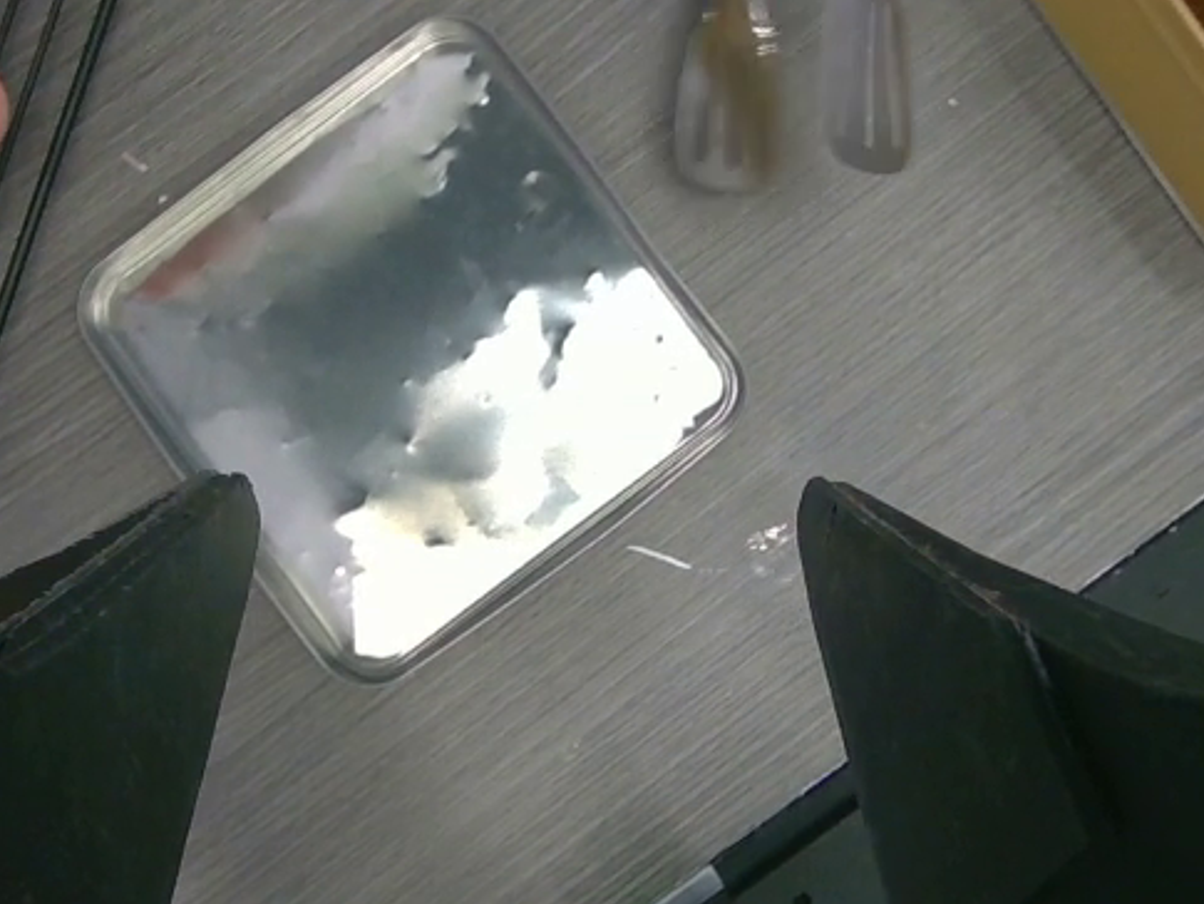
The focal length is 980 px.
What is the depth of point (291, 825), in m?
0.353
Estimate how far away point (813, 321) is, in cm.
35.7
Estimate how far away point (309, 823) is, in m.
0.353
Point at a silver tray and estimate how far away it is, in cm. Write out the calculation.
Location: (403, 319)
Endpoints: (251, 147), (564, 558)
Apparent size = √((564 - 251)² + (558 - 147)²) = 517 px
Physical size ≈ 19.0 cm
Depth = focal length · physical size / apparent size = 980 · 19.0 / 517 = 36.0 cm
